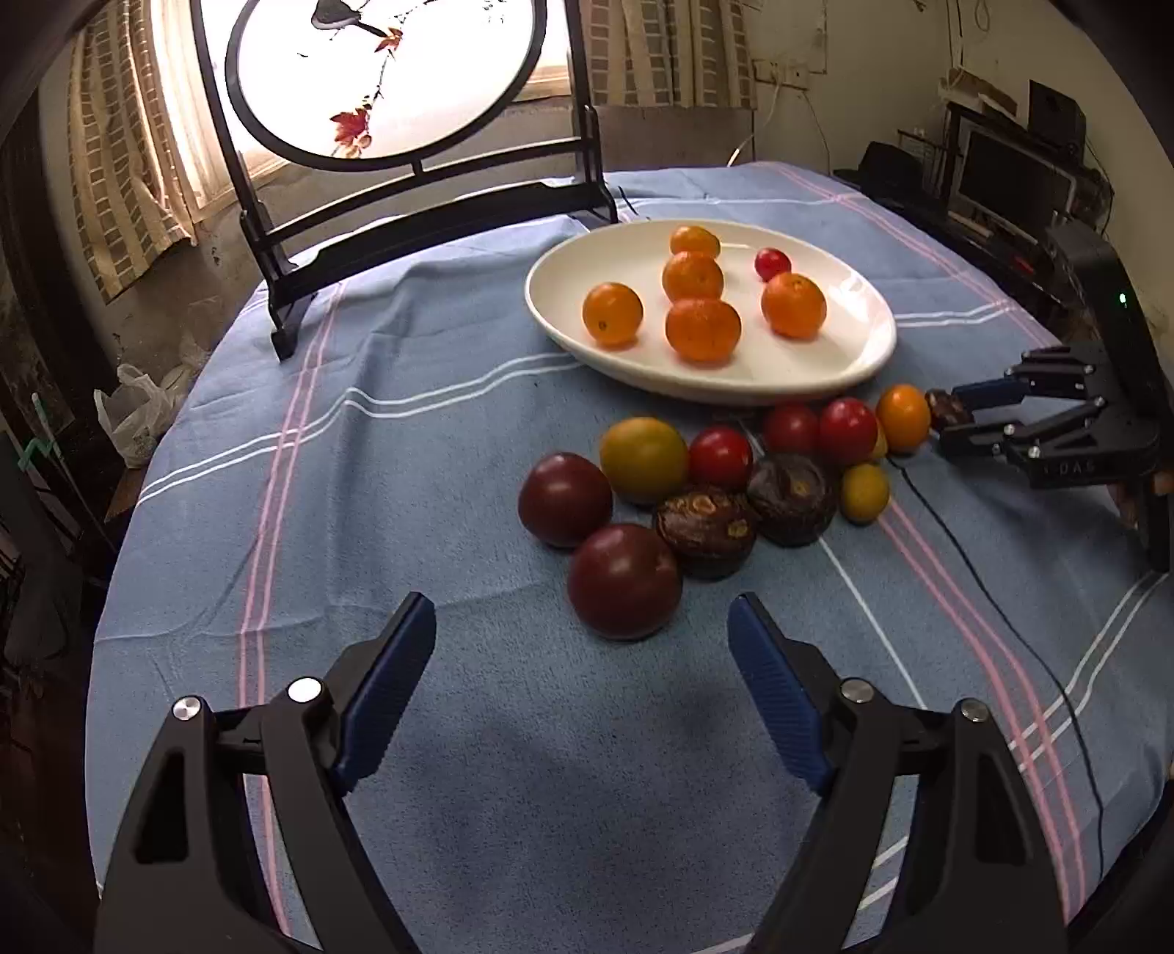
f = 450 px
- What distance is there between the white oval plate at pixel (768,365) and the orange at pixel (792,299)? Answer in a sentence.
- The straight-line distance between the white oval plate at pixel (768,365) and the orange at pixel (792,299) is 4.9 centimeters.
- Jaw opening for the cherry tomato at pixel (719,452)? Answer in a sentence.
- The cherry tomato at pixel (719,452) has a width of 2.9 centimeters.
- Estimate how far from the lens the cherry tomato at pixel (719,452) is. Answer in a sentence.
- The picture puts the cherry tomato at pixel (719,452) at a depth of 19.2 centimeters.
